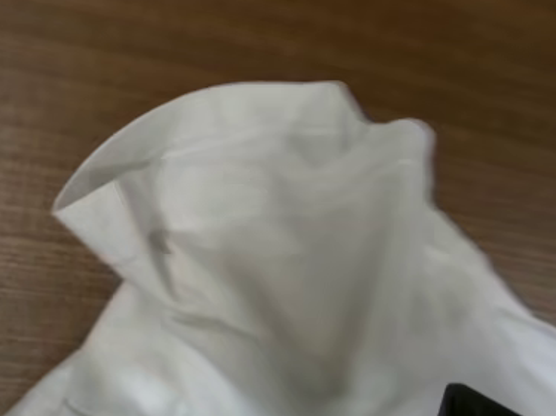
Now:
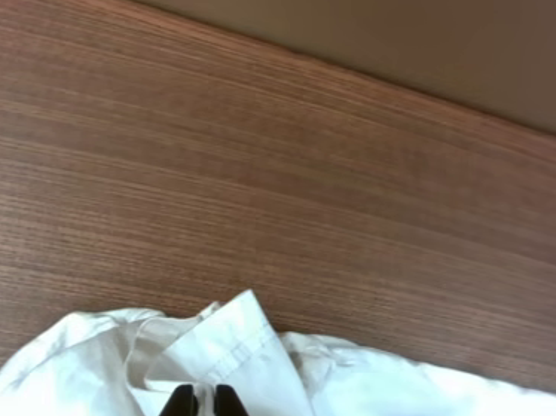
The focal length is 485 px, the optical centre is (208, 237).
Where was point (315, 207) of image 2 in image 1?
[466, 136]
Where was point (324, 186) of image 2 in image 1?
[478, 105]
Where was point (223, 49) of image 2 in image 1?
out of view
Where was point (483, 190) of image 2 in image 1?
out of view
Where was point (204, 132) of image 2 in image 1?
[304, 24]
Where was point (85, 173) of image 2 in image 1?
[129, 88]
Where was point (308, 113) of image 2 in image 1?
out of view
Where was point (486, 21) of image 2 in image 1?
out of view
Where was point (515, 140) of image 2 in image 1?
out of view
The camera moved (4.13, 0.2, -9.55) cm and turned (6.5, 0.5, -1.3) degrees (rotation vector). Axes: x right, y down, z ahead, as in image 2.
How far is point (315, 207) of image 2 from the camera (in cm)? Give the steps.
Same point in image 1: (466, 136)
Lens distortion: small
Corrected for the turn = (466, 136) rotated by (-6.5, -0.5, 1.3) degrees = (458, 198)
Parallax in x = 458 - 315 = 143 px
Pixels from centre = 458 - 208 = 250 px
Depth = (focal length · move right - pixels from centre · move ahead) / parallax = (485 · 4.13 - 250 · (-9.55)) / 143 = (2003.05 - (-2387.5)) / 143 = 4390.55 / 143 = 30.7 cm
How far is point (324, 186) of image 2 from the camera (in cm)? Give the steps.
Same point in image 1: (478, 105)
Lens distortion: small
Corrected for the turn = (478, 105) rotated by (-6.5, -0.5, 1.3) degrees = (469, 169)
Parallax in x = 469 - 324 = 145 px
Pixels from centre = 469 - 208 = 261 px
Depth = (focal length · move right - pixels from centre · move ahead) / parallax = (485 · 4.13 - 261 · (-9.55)) / 145 = (2003.05 - (-2492.55)) / 145 = 4495.6 / 145 = 31.0 cm
